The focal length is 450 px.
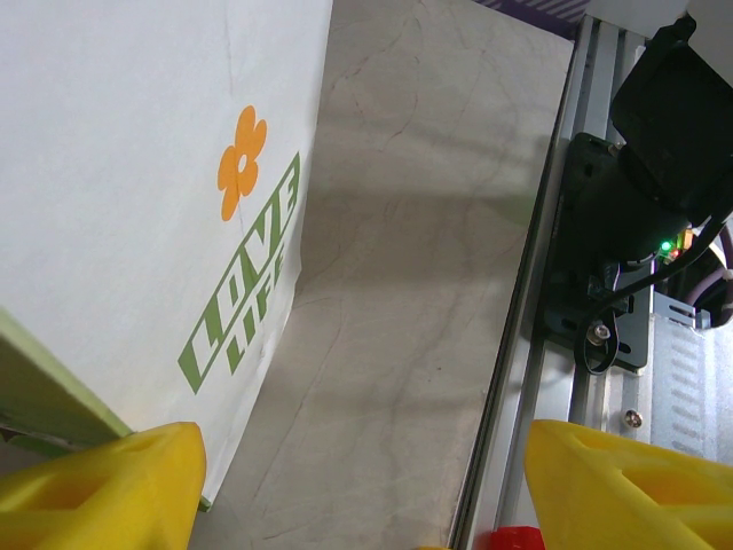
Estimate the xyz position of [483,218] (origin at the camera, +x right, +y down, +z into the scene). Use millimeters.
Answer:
(89, -42, 321)

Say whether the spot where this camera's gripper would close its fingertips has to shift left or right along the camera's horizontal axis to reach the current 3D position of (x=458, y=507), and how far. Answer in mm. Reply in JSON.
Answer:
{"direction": "right", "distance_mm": 49}

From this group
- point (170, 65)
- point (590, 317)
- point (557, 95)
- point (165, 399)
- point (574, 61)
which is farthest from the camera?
point (574, 61)

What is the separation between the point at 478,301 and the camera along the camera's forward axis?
0.28 meters

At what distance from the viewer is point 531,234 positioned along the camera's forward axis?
0.33 m

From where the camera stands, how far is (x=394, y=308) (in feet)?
0.89

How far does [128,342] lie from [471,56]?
0.43 metres

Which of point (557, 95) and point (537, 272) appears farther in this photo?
point (557, 95)

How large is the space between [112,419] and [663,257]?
14.00 inches

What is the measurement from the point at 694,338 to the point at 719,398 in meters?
0.04

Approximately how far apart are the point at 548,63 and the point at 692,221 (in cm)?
26.0

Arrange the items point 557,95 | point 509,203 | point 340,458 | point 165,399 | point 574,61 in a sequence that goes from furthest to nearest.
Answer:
1. point 574,61
2. point 557,95
3. point 509,203
4. point 340,458
5. point 165,399

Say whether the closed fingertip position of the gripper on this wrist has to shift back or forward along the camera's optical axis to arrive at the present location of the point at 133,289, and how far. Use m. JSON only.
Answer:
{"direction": "back", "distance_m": 0.022}

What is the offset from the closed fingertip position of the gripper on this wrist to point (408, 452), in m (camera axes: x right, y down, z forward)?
(0.024, 0.056, 0.139)

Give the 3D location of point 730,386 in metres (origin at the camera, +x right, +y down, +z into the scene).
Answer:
(0.239, 0.071, 0.287)

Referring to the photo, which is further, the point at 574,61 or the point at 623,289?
the point at 574,61

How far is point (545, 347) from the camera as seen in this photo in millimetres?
278

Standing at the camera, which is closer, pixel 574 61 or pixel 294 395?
pixel 294 395

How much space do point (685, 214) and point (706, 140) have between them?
58mm

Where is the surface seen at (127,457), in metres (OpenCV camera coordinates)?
(-0.039, 0.030, 0.075)

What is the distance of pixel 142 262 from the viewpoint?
0.07 m

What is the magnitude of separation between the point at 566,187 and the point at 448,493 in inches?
9.51

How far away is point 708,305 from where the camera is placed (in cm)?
31.9

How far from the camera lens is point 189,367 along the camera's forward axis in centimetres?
10.5

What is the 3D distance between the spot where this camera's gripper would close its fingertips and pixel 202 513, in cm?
15.0

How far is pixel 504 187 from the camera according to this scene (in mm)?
340

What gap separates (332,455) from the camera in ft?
0.74
